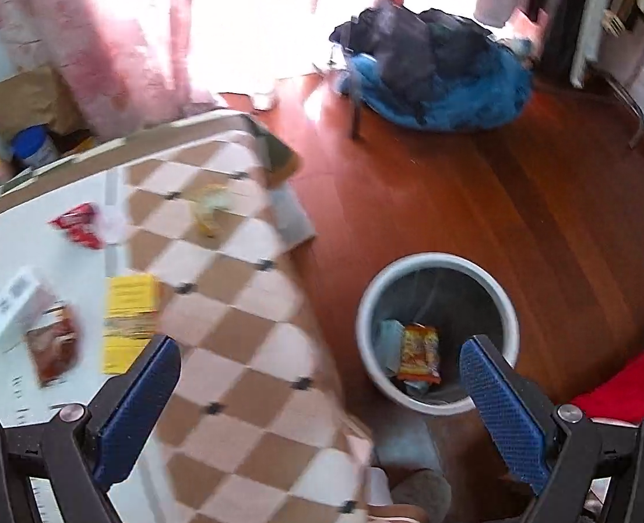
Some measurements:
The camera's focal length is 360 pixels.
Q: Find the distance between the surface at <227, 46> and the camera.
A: 89.6 cm.
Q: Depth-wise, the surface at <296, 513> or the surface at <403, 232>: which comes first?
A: The surface at <296, 513>.
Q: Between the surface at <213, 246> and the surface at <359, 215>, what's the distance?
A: 59.9 cm.
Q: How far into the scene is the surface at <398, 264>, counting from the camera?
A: 54.2 cm.
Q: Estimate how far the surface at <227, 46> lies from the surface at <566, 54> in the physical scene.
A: 103.3 cm.
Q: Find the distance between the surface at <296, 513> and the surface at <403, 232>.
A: 74.2 cm.
